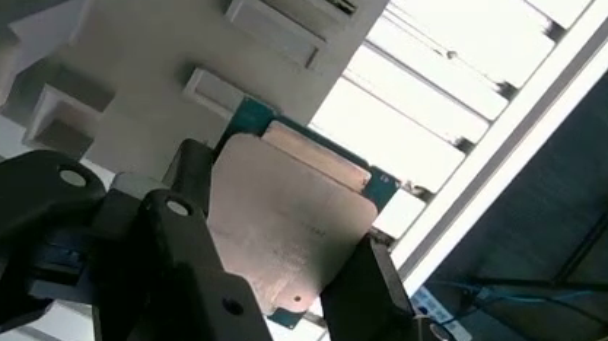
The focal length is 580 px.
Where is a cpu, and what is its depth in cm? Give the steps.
Position in the image: (292, 219)
Endpoints: (213, 163), (345, 262)
Apparent size = sqrt((345 - 213)^2 + (262 - 163)^2) = 165 px
True size: about 4.3 cm
Depth = focal length * true size / apparent size = 580 * 4.3 / 165 = 15.1 cm
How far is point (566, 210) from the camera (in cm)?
125.6
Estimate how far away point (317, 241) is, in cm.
14.6
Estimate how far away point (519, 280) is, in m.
1.296
